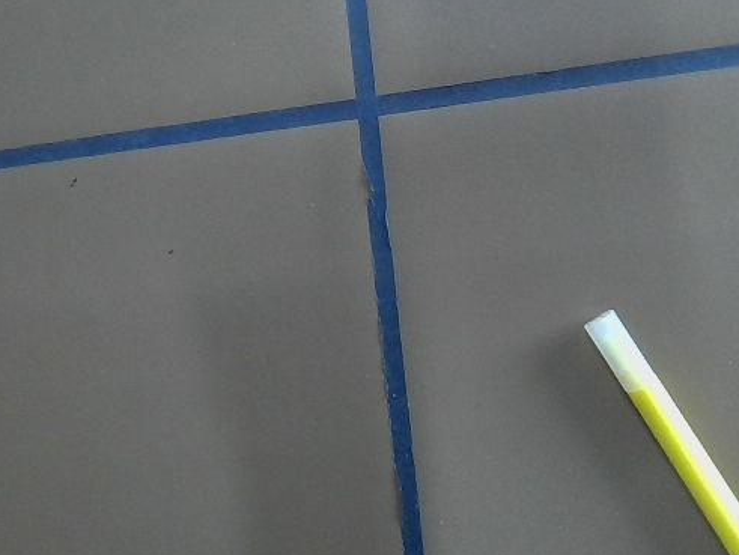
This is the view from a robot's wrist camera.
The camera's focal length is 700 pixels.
Estimate, in the real 3D scene, the distance from pixel (12, 482) to pixel (513, 0). -> About 0.358 metres
How far does pixel (119, 223) lie from the point of view of this shot? -> About 0.367 metres
Give the depth of pixel (625, 435) relative to the camera. -> About 0.324 metres
Range to pixel (271, 327)? -> About 0.354 metres
